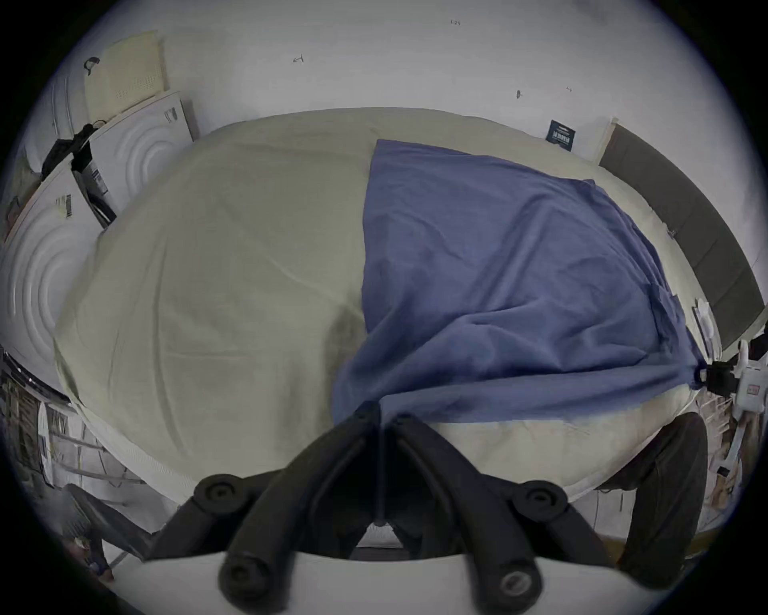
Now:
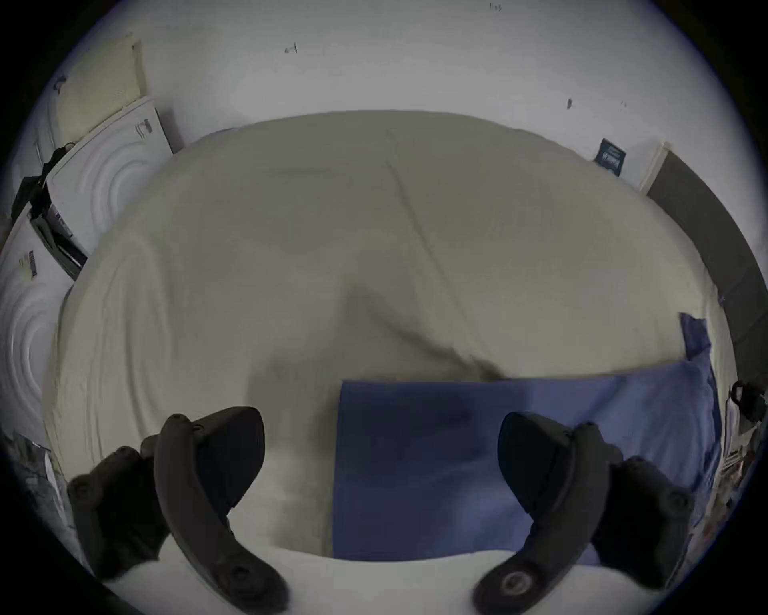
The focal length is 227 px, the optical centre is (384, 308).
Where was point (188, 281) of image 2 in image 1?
[269, 168]
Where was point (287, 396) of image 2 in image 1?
[333, 181]
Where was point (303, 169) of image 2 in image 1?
[325, 134]
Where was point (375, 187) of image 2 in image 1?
[367, 139]
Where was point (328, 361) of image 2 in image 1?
[351, 173]
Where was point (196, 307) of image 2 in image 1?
[279, 172]
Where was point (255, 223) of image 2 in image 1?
[305, 150]
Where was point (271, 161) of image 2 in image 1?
[301, 132]
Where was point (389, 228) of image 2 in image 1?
[374, 148]
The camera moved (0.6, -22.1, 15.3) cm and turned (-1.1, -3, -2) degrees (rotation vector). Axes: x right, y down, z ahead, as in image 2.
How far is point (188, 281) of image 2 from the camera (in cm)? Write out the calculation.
Match in image 1: (269, 168)
Lens distortion: too large to triangulate
Estimated depth ≈ 15.1 cm
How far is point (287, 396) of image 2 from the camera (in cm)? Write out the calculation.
Match in image 1: (333, 181)
Lens distortion: too large to triangulate
Estimated depth ≈ 11.0 cm
